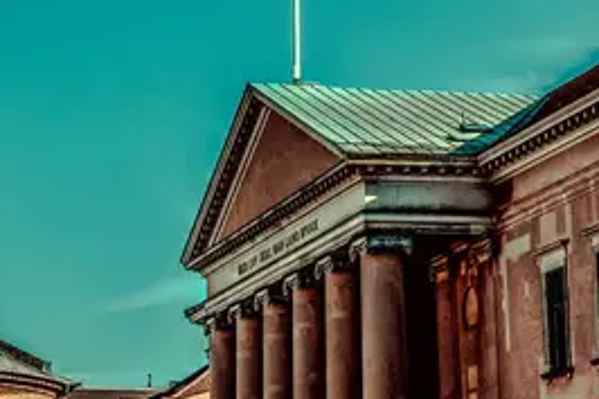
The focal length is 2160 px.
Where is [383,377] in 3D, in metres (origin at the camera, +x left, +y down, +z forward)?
(-2.03, 4.29, 52.53)

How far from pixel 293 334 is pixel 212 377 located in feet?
26.3

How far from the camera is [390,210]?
52.5m

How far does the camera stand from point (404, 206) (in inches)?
2074

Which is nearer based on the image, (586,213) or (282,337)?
(586,213)

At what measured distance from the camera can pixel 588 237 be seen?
4790 centimetres

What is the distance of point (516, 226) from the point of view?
170 feet

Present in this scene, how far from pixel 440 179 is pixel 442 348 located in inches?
182

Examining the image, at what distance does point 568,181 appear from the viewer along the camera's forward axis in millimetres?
48798

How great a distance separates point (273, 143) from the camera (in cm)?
5954

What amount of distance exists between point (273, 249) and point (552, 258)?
11.5 metres

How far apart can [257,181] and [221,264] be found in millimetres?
4009

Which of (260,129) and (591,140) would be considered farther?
(260,129)

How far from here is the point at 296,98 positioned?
58.6 m

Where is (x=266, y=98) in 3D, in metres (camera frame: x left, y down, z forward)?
(0.89, -2.77, 59.16)

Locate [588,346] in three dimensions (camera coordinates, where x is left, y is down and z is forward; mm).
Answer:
(-6274, 3178, 47629)

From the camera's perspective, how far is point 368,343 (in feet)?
174

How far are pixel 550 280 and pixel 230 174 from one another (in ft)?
50.1

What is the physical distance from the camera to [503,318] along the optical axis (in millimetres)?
52384

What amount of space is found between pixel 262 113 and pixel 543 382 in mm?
13854
